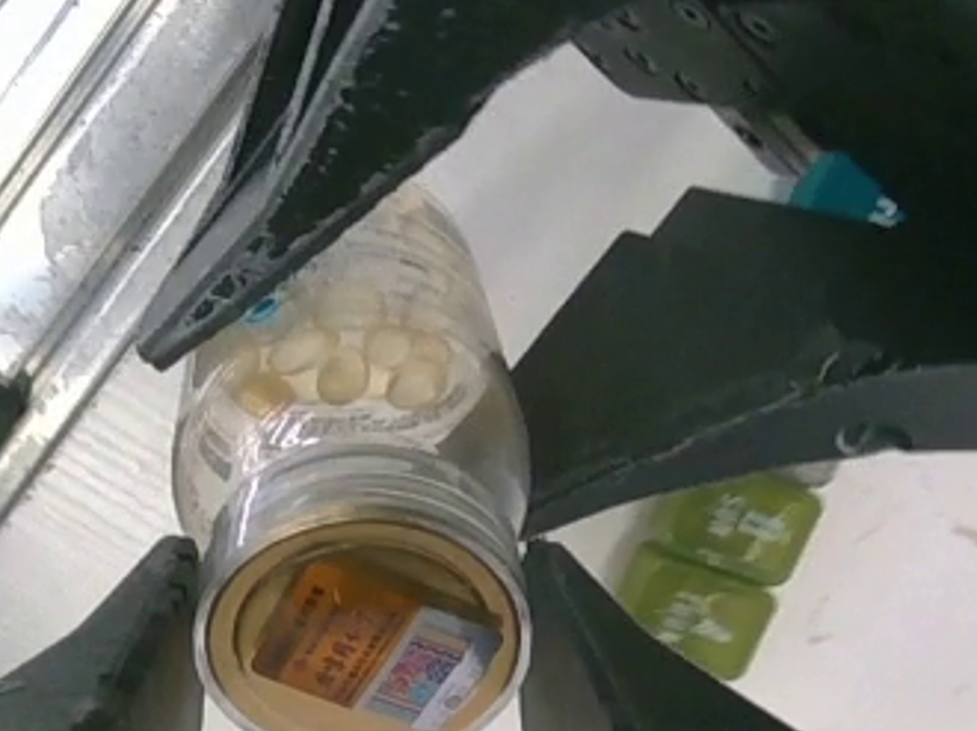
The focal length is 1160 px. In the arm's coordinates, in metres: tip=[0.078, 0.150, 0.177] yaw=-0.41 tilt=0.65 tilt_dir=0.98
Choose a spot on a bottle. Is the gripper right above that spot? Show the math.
Bottle: pixel (353, 436)
Spot straight below the gripper: (296, 350)
Error right in the picture: about -0.003 m
Error up in the picture: about 0.019 m (as if seen from straight overhead; perspective puts the point's pixel below the landing spot)
Picture right, in the arm's axes = (cos(yaw), sin(yaw)) = (cos(-0.41), sin(-0.41)) = (0.917, -0.399)
Picture up, in the arm's axes = (-sin(yaw), cos(yaw)) = (0.399, 0.917)
Move = error right * picture right + error up * picture up = -0.003 * (0.917, -0.399) + 0.019 * (0.399, 0.917) = (0.005, 0.019) m
New position = tip + move = (0.078, 0.150) + (0.005, 0.019) = (0.083, 0.169) m
Length of the move = sqrt(0.005^2 + 0.019^2) = 0.01965 m
Lined up (within 0.02 m)? 0.01965 < 0.02, so yes
